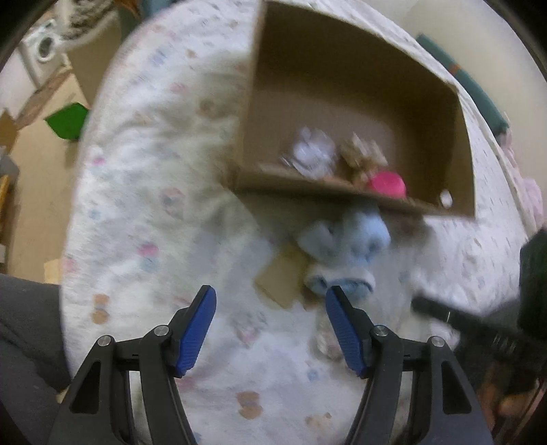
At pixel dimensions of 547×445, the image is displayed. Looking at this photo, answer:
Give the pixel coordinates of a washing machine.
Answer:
(42, 55)

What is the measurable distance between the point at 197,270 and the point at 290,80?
0.24 metres

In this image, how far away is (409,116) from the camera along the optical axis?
253 millimetres

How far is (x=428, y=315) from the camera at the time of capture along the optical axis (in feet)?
0.42

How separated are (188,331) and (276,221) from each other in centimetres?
13.1

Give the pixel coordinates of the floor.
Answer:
[42,171]

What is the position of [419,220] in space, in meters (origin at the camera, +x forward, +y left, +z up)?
(0.241, -0.207, 0.017)

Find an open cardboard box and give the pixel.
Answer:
[458, 144]

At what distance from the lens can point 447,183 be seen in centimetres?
21.2

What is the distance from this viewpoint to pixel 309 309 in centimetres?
17.9

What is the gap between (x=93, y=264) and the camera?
0.14 m

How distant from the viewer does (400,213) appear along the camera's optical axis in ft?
0.77

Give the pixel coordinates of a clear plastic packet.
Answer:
(313, 154)

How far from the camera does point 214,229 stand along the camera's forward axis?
174 millimetres

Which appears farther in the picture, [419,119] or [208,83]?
[419,119]

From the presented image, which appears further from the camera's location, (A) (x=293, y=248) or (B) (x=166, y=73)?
(B) (x=166, y=73)

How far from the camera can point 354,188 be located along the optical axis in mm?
126

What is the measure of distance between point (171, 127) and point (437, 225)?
1.259 feet

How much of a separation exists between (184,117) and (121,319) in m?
0.23

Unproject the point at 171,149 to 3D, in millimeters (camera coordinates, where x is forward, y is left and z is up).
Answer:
(199, 108, 91)

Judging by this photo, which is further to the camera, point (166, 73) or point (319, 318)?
point (166, 73)
